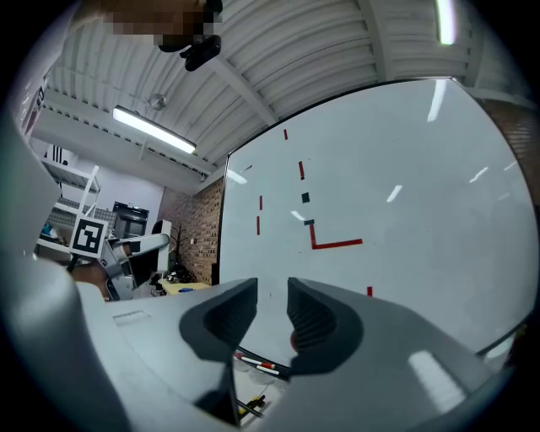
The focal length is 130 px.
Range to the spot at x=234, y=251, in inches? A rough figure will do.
18 in
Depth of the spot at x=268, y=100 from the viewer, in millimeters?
1295 mm
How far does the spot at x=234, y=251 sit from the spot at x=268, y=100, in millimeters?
1806 mm
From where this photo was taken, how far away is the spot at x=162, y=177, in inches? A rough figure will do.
79 in
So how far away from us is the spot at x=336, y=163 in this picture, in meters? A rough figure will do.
0.31 m
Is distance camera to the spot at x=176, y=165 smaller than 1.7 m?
no
